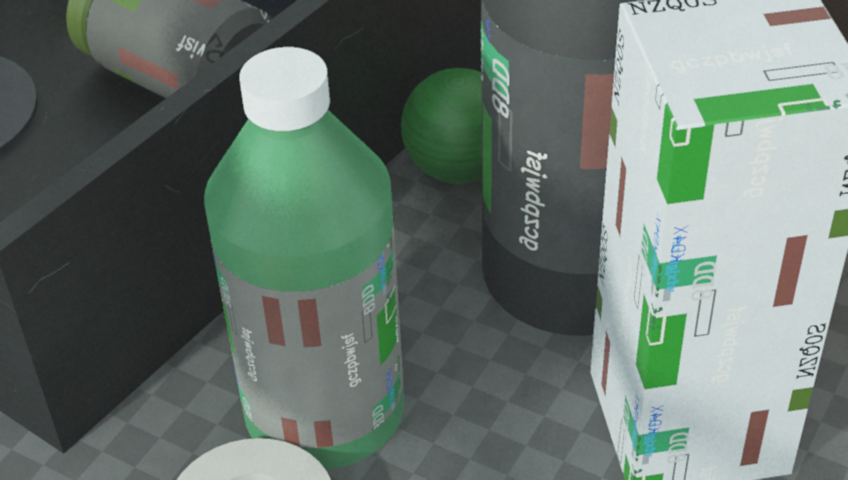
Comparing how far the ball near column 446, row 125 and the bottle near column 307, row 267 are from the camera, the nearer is the bottle.
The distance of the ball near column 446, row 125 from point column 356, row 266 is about 173 millimeters.
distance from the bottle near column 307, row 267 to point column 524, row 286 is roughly 150 millimeters
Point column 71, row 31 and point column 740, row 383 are 414 millimeters apart.
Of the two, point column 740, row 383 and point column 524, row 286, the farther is point column 524, row 286.
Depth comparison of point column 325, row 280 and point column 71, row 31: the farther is point column 71, row 31.
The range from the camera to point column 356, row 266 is 525 millimeters.
